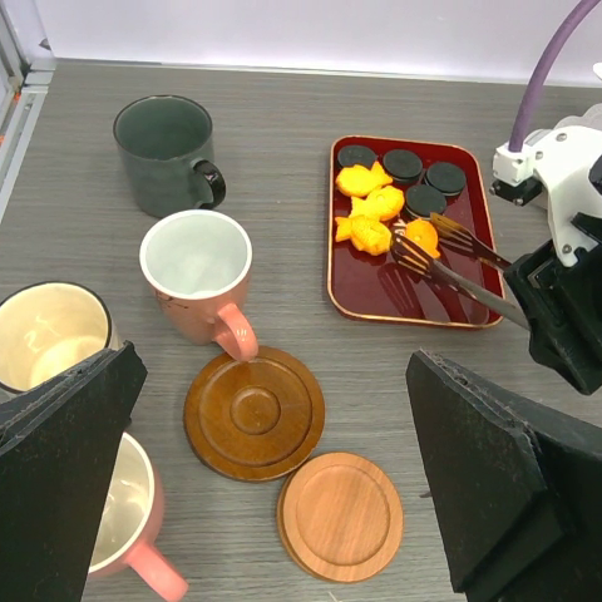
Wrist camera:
### Would shoving the cream mug near x=47, y=326 rightward bring it closer to the middle of the picture?
yes

### To list the pink mug near x=197, y=250 after the cream mug near x=47, y=326 when naming things across the image from one edge to the other, which edge, left or right, do you begin at?
left

### Sweeping sideways from the photo's centre, which direction gets you to the edge without ever passing the green mug near x=163, y=132, left or right?
right

### Panning which way, right or left, would bring the pink mug near x=197, y=250 through the centre of the view before it exits?
left

### Moving sideways, through which edge could the green mug near x=163, y=132 leave the frame only after the longer trip: right or left?
right

### If the picture loses rows of pixels from its top, does the cream mug near x=47, y=326 outlast the green mug near x=163, y=132?
yes

